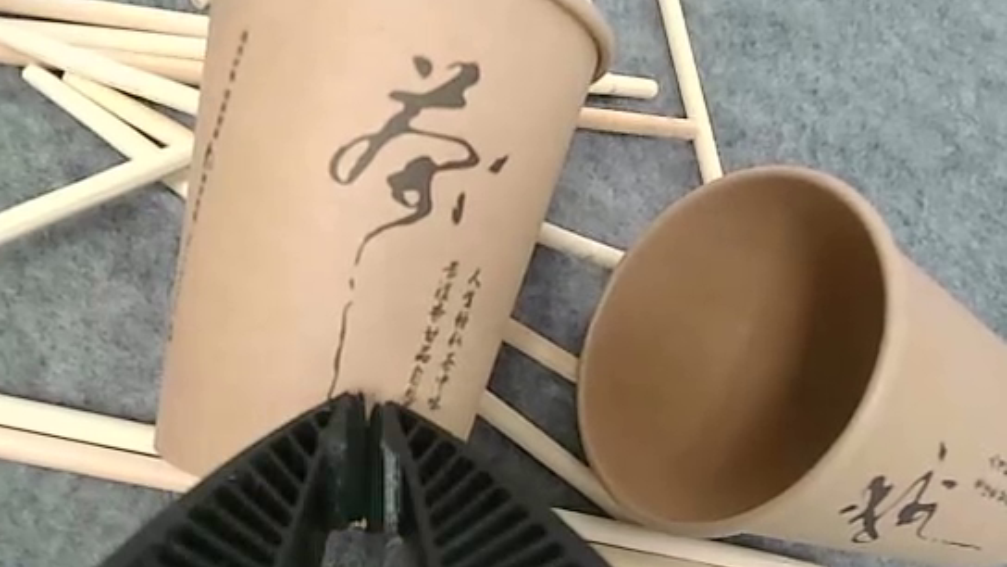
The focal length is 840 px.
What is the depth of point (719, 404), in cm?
19.7
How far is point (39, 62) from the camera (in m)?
0.18
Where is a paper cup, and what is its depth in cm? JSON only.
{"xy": [400, 67], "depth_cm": 12.4}
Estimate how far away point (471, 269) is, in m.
0.14
